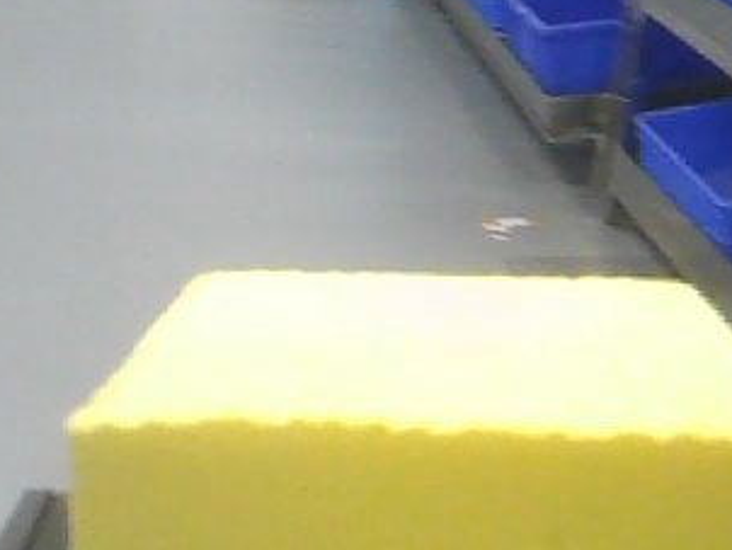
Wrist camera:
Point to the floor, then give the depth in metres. column 35, row 134, 2.53 meters
